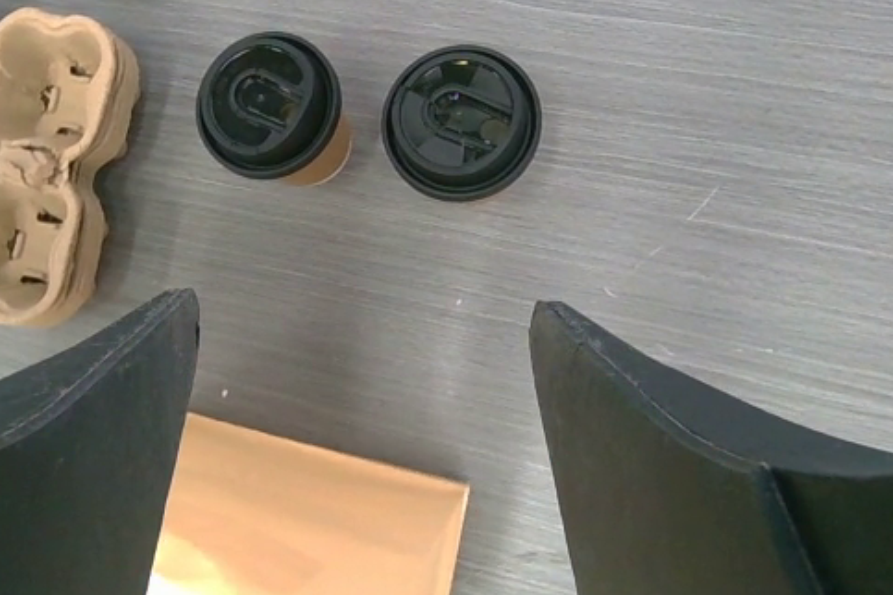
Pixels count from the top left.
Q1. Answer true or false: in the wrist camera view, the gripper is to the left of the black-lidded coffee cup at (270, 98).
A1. false

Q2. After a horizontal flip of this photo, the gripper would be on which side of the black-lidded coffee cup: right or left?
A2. left

